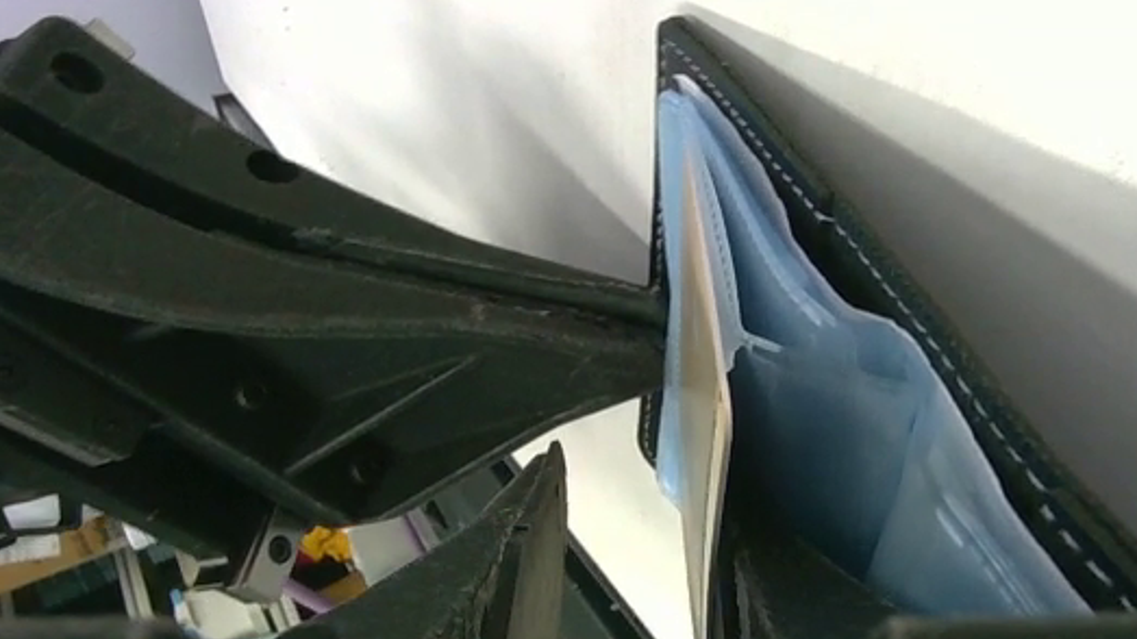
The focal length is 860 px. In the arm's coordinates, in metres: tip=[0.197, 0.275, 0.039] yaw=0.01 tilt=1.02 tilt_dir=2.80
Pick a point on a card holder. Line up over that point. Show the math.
Card holder: pixel (1111, 572)
Going straight down, the gripper lands at: (752, 419)
Offset right in the picture ≈ 0.074 m
Offset up in the picture ≈ 0.032 m, after correcting for the viewing angle (in raw pixels, the point is below the landing spot)
Picture right, in the arm's axes = (cos(yaw), sin(yaw)) = (cos(0.01), sin(0.01)) = (1.000, 0.010)
Picture up, in the arm's axes = (-sin(yaw), cos(yaw)) = (-0.010, 1.000)
Move = offset right × picture right + offset up × picture up = 0.074 × (1.000, 0.010) + 0.032 × (-0.010, 1.000) = (0.074, 0.033) m
Goal = tip + move = (0.197, 0.275) + (0.074, 0.033) = (0.271, 0.308) m
Distance to move = √(0.074² + 0.033²) = 0.081 m
Lined up already (within 0.02 m)? 0.081 ≥ 0.02, so no
